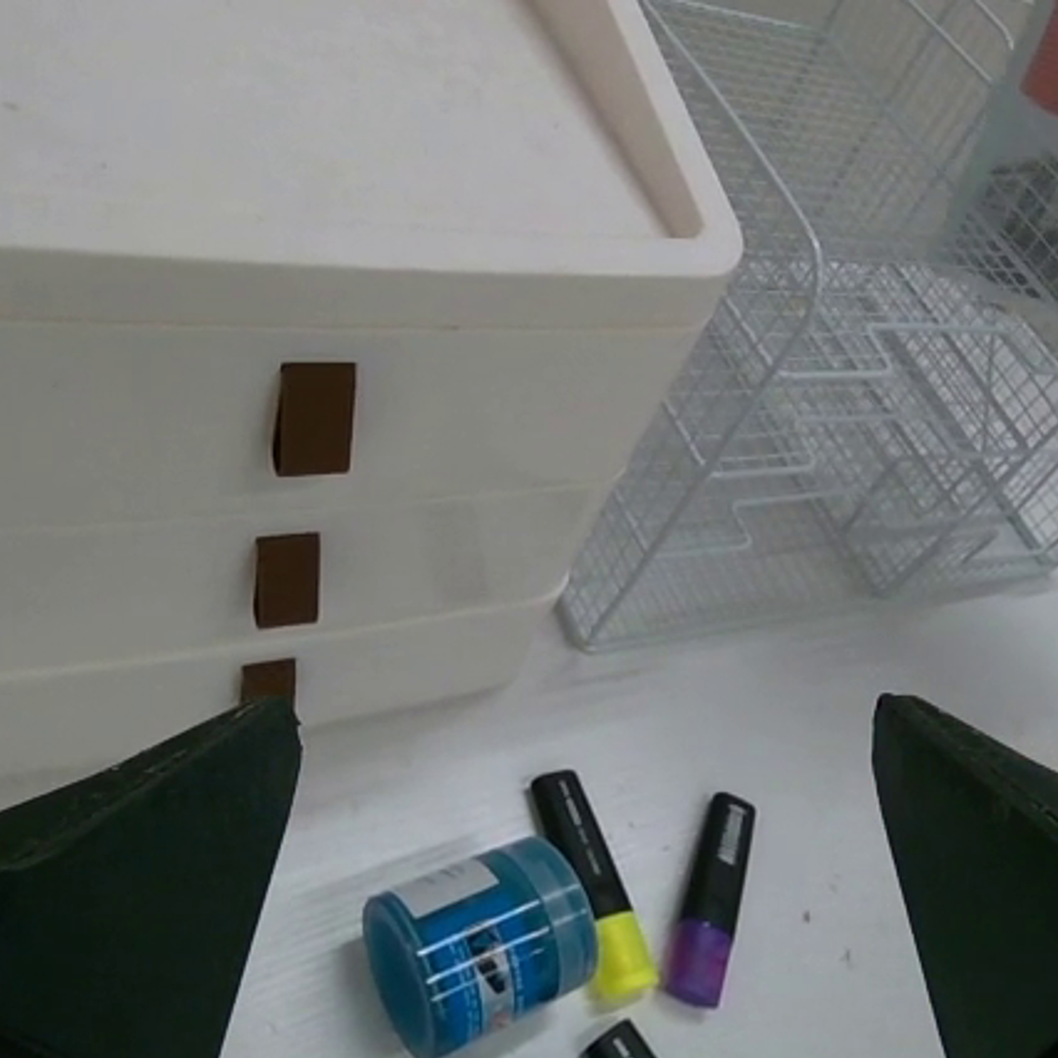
If a lidar swept both from the same distance, which of the top brown handle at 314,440 or the blue container at 490,937 would it hit with more beams? Format: JSON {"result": "the blue container"}
Placing ten identical items end to end, which would make the longer row: ten of the blue container at 490,937 or the top brown handle? Format: JSON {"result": "the blue container"}
If this photo were flipped top-to-bottom, on which side would the top brown handle appear, right or left? Format: JSON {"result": "left"}
